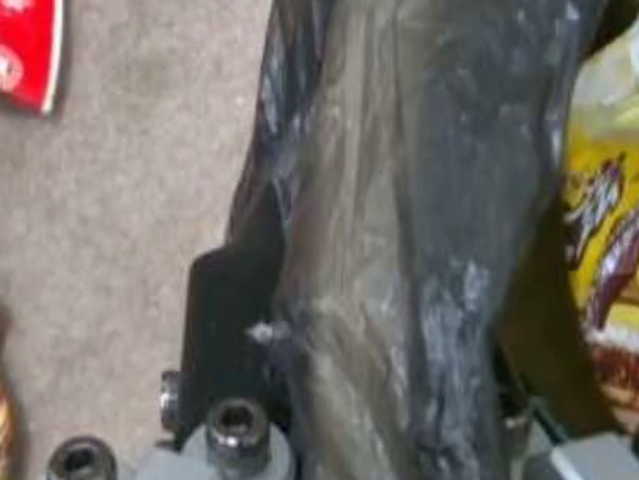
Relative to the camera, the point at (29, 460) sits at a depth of 53.9 cm.
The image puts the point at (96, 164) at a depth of 65.8 cm.
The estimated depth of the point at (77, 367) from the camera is 57.3 cm.
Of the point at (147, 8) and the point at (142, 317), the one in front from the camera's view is the point at (142, 317).
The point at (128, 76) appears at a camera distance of 70.3 cm.
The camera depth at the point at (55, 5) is 71.9 cm.
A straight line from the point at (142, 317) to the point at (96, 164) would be 12.9 cm long.
